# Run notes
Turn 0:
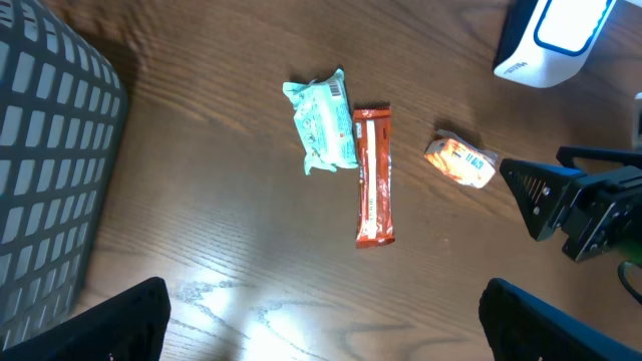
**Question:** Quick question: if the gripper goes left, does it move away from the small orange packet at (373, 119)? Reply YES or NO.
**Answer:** YES

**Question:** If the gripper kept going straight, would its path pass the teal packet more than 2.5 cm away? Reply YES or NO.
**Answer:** NO

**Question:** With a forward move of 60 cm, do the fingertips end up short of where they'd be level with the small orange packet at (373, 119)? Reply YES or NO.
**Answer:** NO

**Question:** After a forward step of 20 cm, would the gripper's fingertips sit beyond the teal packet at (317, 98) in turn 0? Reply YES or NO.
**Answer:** NO

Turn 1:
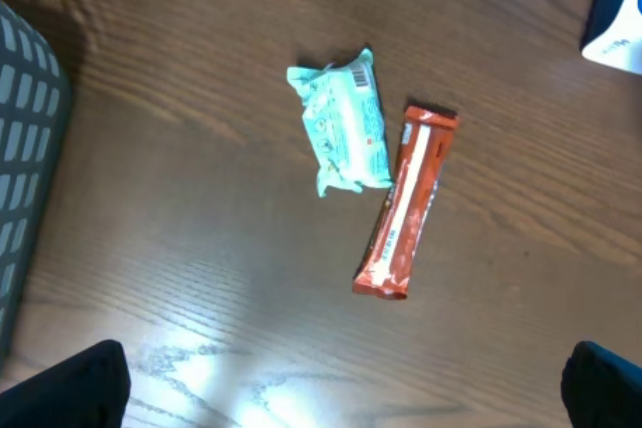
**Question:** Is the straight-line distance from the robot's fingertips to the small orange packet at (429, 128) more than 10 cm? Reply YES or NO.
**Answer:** YES

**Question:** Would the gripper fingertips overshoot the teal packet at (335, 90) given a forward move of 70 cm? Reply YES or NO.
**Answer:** YES

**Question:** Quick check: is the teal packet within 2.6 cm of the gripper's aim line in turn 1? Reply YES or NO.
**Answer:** YES

